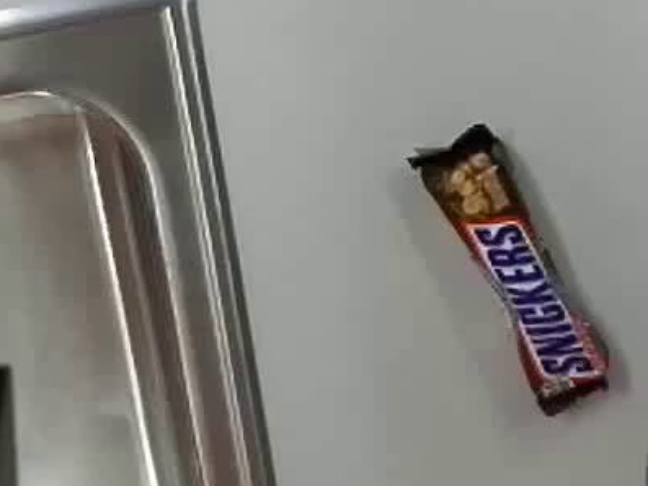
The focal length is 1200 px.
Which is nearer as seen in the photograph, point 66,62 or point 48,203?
point 66,62

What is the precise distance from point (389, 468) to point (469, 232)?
115mm

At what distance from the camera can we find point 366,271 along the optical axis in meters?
0.52

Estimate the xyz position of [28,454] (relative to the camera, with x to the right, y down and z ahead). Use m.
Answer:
(-0.164, 0.118, 0.648)

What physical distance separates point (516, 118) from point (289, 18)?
10.0cm

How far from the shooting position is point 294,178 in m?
0.51

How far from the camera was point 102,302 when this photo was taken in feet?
2.06

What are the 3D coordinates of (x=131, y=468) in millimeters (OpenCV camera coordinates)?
(-106, 125, 652)

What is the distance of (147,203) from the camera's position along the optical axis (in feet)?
1.66

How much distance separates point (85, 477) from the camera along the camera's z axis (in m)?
0.65

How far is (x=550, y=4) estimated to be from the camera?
494mm

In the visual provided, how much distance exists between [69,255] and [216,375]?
0.14m

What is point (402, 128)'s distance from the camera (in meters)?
0.51

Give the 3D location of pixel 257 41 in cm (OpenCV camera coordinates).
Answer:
(-2.8, -8.2, 49.3)

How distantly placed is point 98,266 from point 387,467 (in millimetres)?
188

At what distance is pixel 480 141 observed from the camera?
505 mm

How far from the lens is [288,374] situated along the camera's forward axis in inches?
21.03

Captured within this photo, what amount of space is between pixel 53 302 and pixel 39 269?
0.02 meters

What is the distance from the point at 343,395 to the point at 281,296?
0.05m
